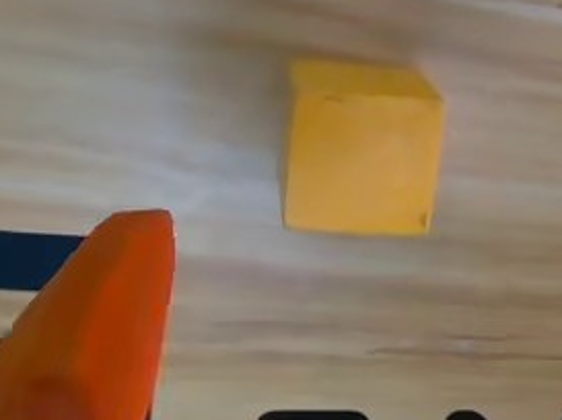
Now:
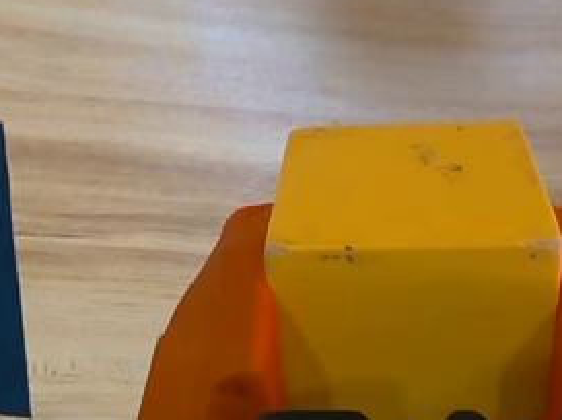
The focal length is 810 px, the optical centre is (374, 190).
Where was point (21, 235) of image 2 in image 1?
[166, 341]
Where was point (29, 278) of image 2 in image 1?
[166, 379]
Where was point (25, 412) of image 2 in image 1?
out of view
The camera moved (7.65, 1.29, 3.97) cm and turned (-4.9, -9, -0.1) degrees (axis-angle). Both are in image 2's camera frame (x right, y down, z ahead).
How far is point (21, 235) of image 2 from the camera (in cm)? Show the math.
Same point in image 1: (166, 341)
Lens distortion: small
With the camera's turn undone = (166, 341) rotated by (4.9, 9, 0.1) degrees = (299, 267)
Disparity in x = 299 - 21 = 278 px
Pixels from centre = 299 - 374 = -75 px
Depth = (focal length * move right - pixels from centre * move ahead) / disparity = (810 * 7.65 - (-75) * 3.97) / 278 = (6196.5 - (-297.75)) / 278 = 6494.25 / 278 = 23.4 cm
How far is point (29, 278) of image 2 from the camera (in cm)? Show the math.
Same point in image 1: (166, 379)
Lens distortion: small
With the camera's turn undone = (166, 379) rotated by (4.9, 9, 0.1) degrees = (299, 303)
Disparity in x = 299 - 29 = 270 px
Pixels from centre = 299 - 374 = -75 px
Depth = (focal length * move right - pixels from centre * move ahead) / disparity = (810 * 7.65 - (-75) * 3.97) / 270 = (6196.5 - (-297.75)) / 270 = 6494.25 / 270 = 24.1 cm
